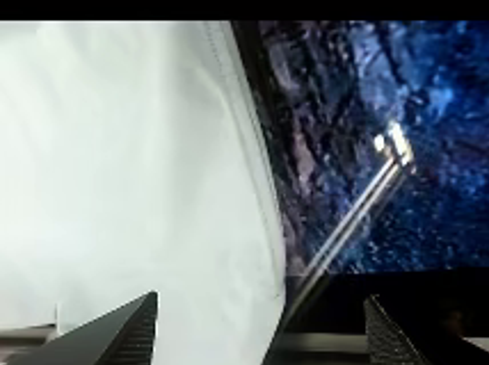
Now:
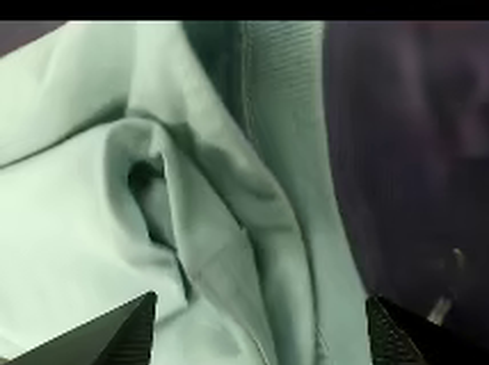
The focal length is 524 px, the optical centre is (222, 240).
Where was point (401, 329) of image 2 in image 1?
on the gripper
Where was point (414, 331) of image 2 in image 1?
on the gripper
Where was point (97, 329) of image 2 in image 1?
on the gripper
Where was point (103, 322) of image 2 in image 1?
on the gripper
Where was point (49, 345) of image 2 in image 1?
on the gripper
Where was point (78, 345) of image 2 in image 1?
on the gripper
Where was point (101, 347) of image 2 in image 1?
on the gripper
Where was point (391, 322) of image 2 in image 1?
on the gripper
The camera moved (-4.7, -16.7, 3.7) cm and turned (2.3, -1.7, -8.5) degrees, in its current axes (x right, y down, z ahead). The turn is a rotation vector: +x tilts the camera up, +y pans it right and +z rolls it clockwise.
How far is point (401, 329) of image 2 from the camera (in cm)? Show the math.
Match in image 1: it moves with the camera, so can't triangulate
Depth by eye ≈ 13.2 cm
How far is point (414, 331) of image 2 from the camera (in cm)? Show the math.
Match in image 1: it moves with the camera, so can't triangulate
Depth by eye ≈ 13.2 cm
